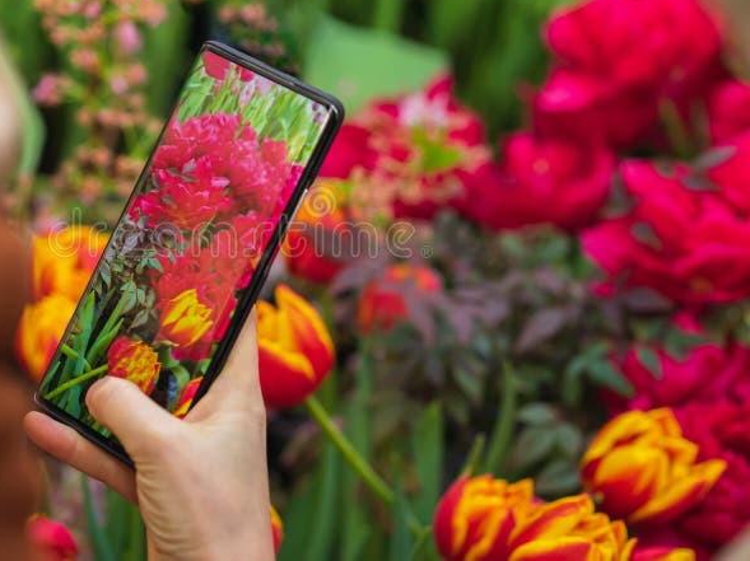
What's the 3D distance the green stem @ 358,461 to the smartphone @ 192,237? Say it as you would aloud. Sixteen centimetres
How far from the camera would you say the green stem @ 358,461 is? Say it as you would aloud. Eighty-seven centimetres
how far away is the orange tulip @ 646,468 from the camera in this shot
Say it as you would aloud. Eighty-three centimetres
